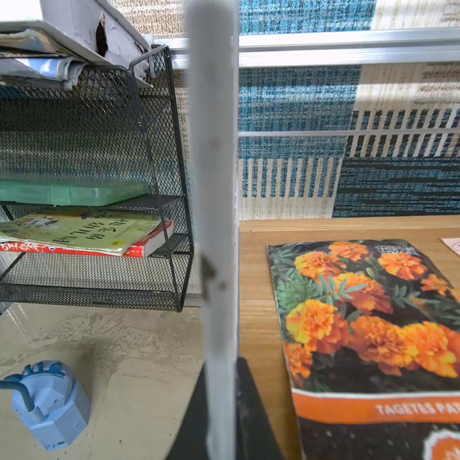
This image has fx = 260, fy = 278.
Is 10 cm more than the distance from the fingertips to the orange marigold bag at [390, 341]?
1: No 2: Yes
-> 2
